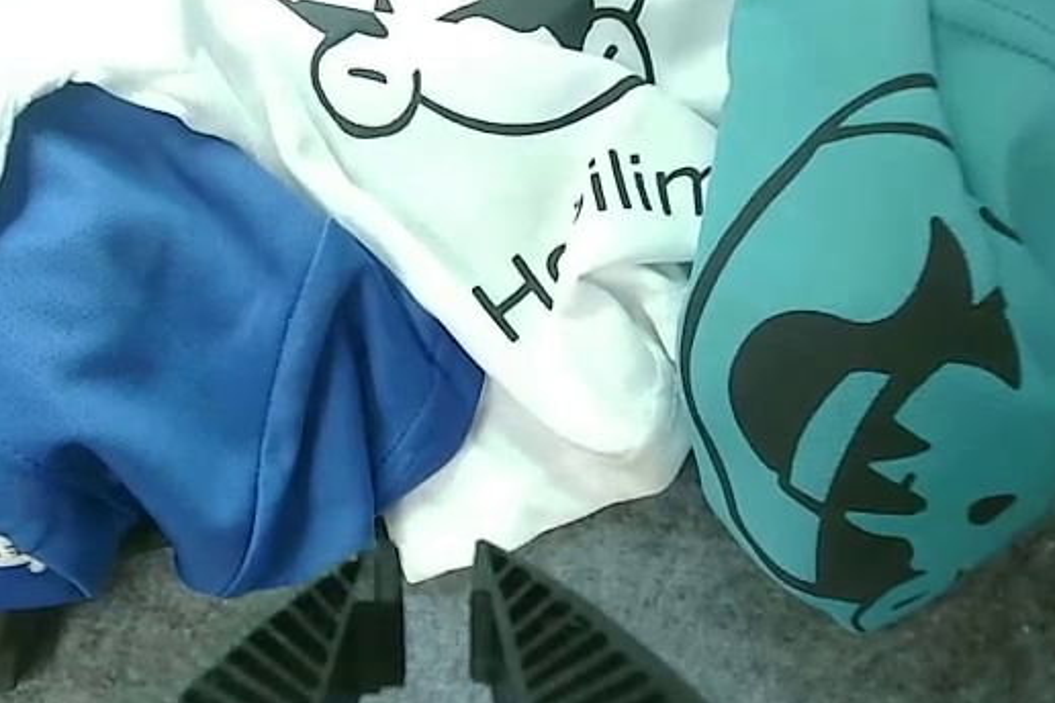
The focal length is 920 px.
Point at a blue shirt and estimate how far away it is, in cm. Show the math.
Location: (158, 340)
Opposite edges: (0, 607), (301, 197)
Apparent size = sqrt((301 - 0)^2 + (607 - 197)^2) = 509 px
Actual size ≈ 12.1 cm
Distance = focal length * actual size / apparent size = 920 * 12.1 / 509 = 21.9 cm
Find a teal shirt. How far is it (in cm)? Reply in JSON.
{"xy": [894, 315], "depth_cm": 17.5}
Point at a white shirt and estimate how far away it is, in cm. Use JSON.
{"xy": [493, 99], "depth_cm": 23.3}
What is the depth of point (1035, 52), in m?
0.188
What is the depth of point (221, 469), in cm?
22.3
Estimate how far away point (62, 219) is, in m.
0.200
